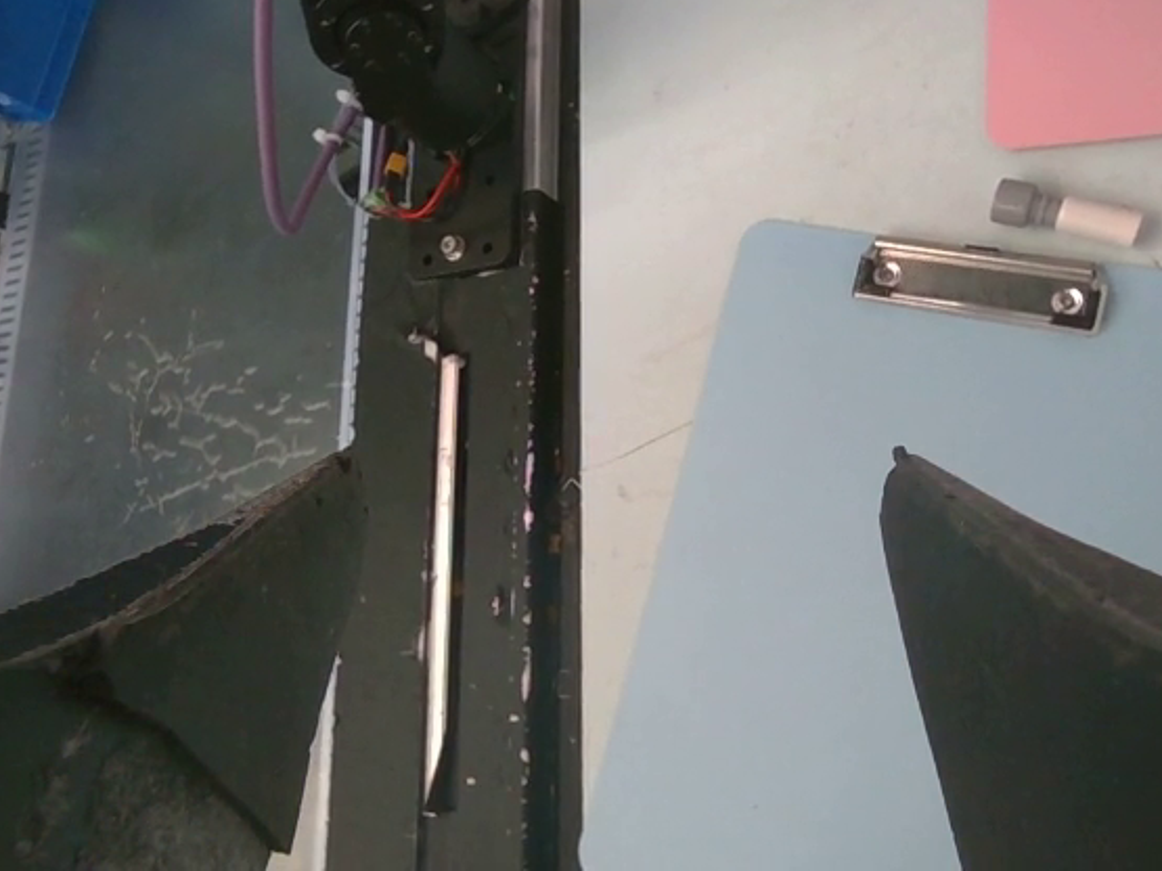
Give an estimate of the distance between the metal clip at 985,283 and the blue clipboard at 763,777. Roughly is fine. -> distance from the metal clip at 985,283 to the blue clipboard at 763,777 is roughly 0.23 meters
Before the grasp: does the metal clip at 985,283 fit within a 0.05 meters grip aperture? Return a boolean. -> True
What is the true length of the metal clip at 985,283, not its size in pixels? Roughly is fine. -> Judging from the image, the metal clip at 985,283 is about 0.10 meters long.
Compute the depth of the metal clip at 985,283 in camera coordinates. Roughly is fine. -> In this image, the depth of the metal clip at 985,283 is roughly 0.37 meters.
